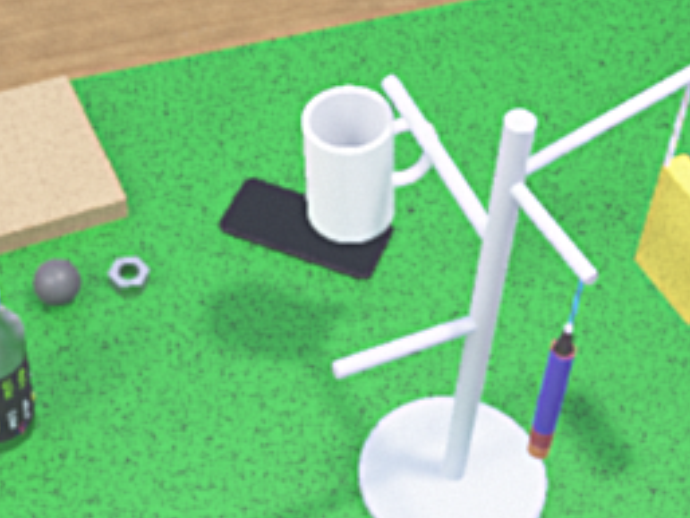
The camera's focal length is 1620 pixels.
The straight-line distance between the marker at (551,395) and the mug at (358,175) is 0.2 m.
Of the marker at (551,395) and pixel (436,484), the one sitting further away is pixel (436,484).
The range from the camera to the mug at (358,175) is 1.2 m.
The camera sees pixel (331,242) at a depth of 1.5 m.
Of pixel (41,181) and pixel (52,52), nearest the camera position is pixel (41,181).
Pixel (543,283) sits 1.5 m from the camera.
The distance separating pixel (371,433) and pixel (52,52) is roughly 1.6 m.
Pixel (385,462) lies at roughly 1.3 m from the camera.
